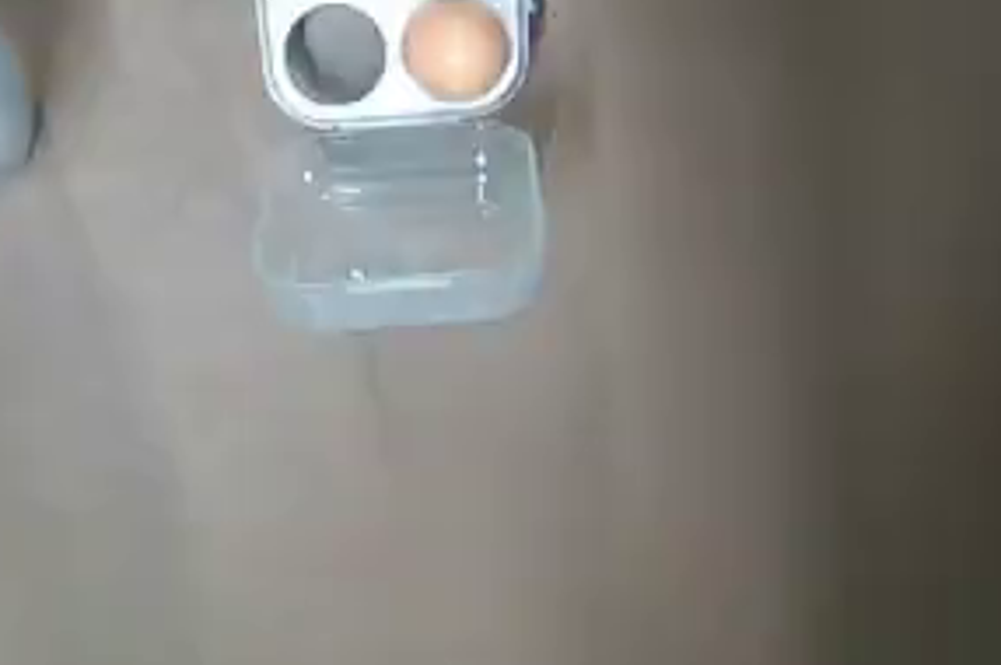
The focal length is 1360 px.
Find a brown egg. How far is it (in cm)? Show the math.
Position in the image: (456, 40)
Opposite edges: (419, 11), (493, 85)
Apparent size = √((493 - 419)² + (85 - 11)²) = 105 px
True size ≈ 4.0 cm
Distance from the camera = focal length × true size / apparent size = 1360 × 4.0 / 105 = 51.8 cm
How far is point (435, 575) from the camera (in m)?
0.623
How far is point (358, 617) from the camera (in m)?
0.629
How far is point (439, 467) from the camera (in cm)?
60.9
